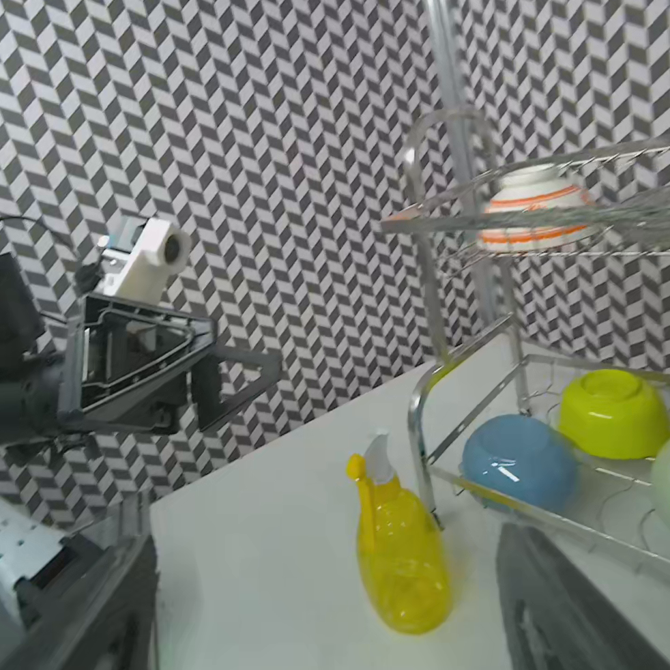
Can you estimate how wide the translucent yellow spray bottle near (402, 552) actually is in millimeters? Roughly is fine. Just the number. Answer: 75
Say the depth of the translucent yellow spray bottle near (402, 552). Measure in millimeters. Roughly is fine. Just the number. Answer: 399
